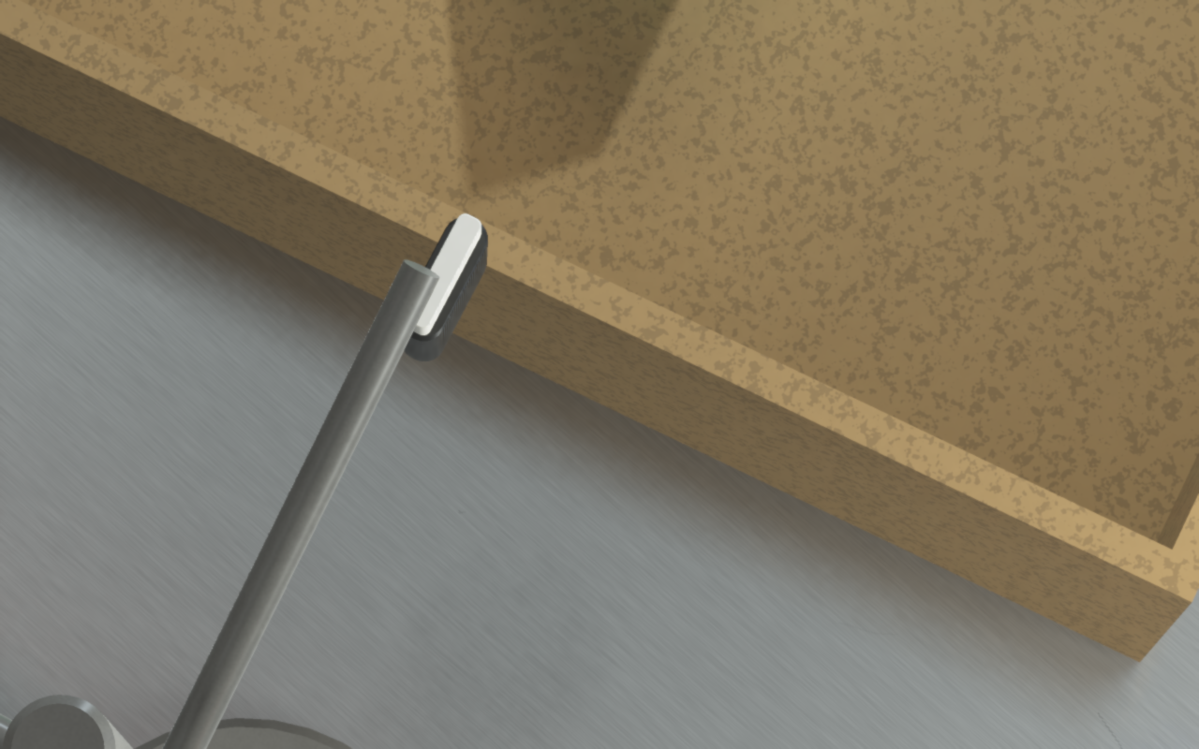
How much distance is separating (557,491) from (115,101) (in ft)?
0.61

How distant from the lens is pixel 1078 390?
1.34 metres

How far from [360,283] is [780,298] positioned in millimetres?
128

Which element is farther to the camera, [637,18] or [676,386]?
[637,18]

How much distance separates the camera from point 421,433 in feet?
4.41

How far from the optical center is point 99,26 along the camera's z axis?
4.484 feet

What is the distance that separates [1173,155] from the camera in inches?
53.48

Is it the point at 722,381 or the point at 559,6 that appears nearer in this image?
the point at 722,381

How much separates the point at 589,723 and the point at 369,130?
0.638 feet

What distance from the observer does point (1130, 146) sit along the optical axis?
4.458ft

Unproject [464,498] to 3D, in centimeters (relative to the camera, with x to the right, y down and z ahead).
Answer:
(-4.1, 3.8, 134.0)

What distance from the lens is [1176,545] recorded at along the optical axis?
1.22m

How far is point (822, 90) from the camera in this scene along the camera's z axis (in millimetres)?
1363

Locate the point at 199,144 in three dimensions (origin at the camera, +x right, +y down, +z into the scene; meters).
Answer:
(-0.114, -0.065, 1.261)

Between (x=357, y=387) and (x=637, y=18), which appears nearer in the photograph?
(x=357, y=387)

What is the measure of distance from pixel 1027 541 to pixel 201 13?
0.32 meters

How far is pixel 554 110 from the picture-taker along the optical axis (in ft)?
4.47
